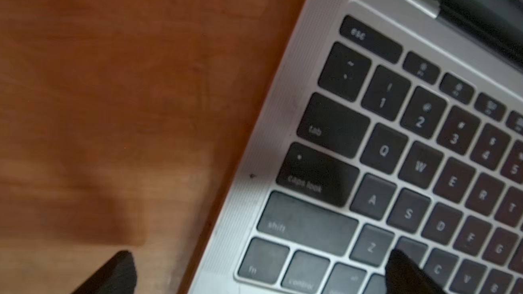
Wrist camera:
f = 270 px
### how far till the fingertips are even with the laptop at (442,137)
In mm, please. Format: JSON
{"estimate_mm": 33}

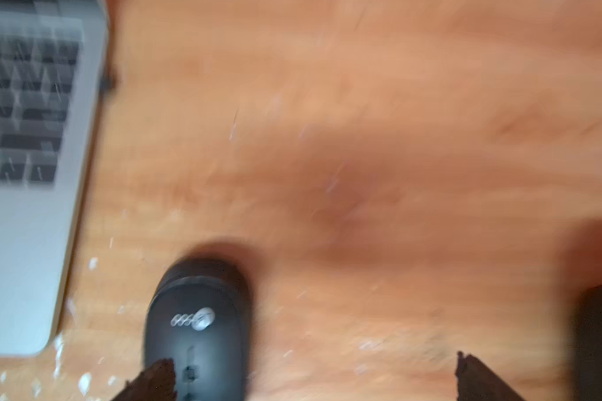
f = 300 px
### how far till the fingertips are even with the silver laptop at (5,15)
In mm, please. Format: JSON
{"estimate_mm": 191}

